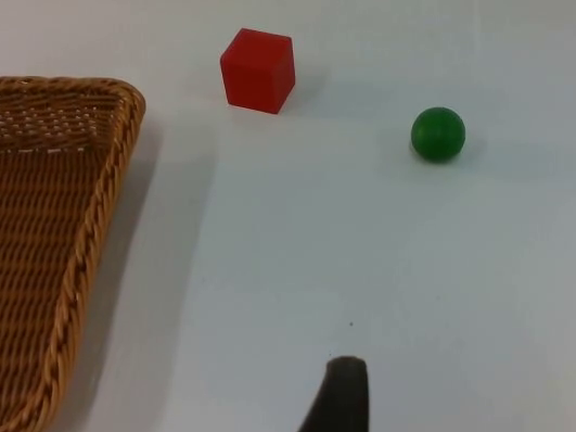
Which side of the red cube at <257, 64> is the midpoint between the green ball and the red cube at <257, 64>, left or right? Return JSON. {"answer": "right"}
The green ball lands on which side, left or right, if the image is flipped top-to-bottom? Return JSON. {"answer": "right"}
If you pull the basket at <64, 132> toward the centre of the photo, on which side of it are you, left or right? Return JSON. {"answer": "right"}
Which is nearer to bumping into the bottom border of the picture: the red cube at <257, 64> or the green ball? Return JSON. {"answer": "the green ball"}
